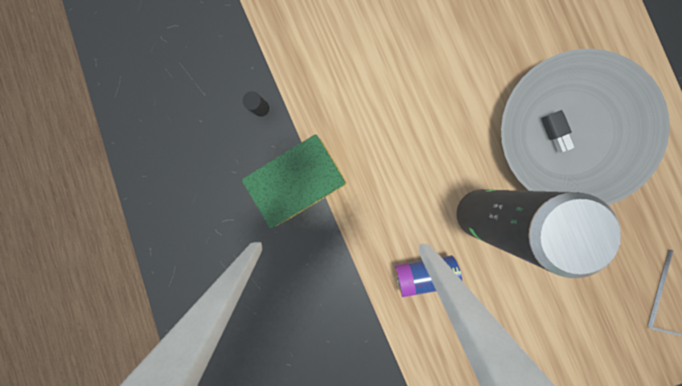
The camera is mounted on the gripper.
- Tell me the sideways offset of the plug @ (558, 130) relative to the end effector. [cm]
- Right by 21.8 cm.
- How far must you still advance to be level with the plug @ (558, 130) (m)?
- 0.179 m.
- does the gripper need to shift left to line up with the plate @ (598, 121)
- No.
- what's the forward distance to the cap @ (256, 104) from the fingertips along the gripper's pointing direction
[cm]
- 19.6 cm.
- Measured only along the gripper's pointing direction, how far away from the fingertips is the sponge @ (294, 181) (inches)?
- 6.1 in.
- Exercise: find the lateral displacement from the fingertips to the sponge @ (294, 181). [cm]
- Left by 4.6 cm.
